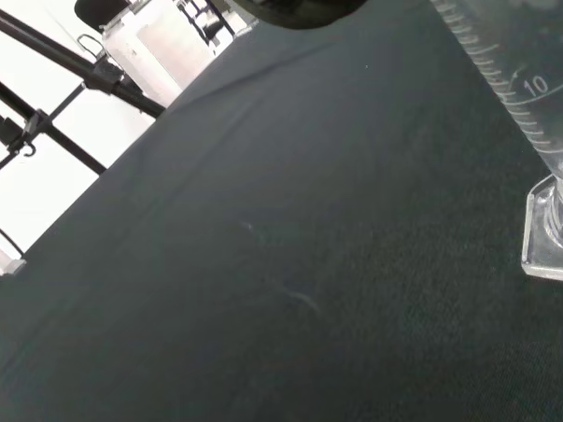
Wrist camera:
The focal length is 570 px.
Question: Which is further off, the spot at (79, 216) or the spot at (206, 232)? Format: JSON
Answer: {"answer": "spot at (79, 216)"}

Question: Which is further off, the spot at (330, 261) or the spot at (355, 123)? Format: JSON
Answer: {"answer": "spot at (355, 123)"}

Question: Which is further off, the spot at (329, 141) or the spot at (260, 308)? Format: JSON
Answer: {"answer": "spot at (329, 141)"}

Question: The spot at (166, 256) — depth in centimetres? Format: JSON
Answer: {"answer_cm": 36.7}

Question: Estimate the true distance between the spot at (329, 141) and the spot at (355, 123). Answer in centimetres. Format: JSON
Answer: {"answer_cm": 1.9}

